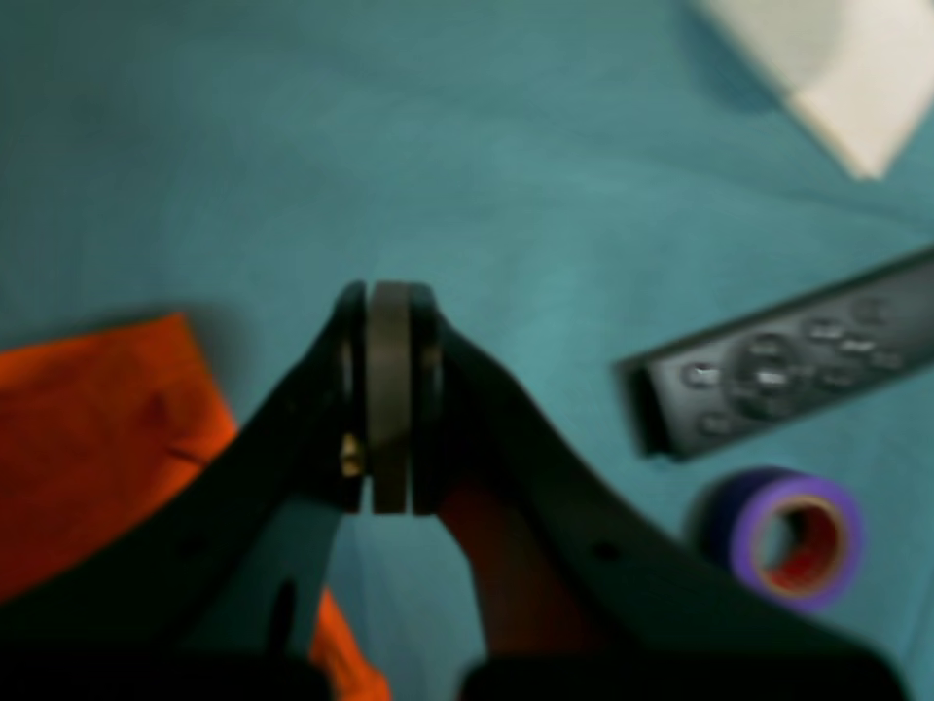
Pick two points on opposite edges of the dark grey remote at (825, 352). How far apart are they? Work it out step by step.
Actual size ≈ 4.0 cm
Endpoints: (804, 294), (843, 399)
Size in pixels = √((843 − 804)² + (399 − 294)²) = 112 px
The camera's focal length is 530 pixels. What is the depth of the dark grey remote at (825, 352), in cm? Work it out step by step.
Distance from the camera = focal length × actual size ÷ size in pixels = 530 × 4.0 ÷ 112 = 18.9 cm
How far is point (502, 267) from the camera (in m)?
0.182
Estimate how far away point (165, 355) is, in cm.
16.6
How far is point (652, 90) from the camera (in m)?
0.184
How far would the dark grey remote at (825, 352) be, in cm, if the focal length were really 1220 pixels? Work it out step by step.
Distance from the camera = focal length × actual size ÷ size in pixels = 1220 × 4.0 ÷ 112 = 43.6 cm
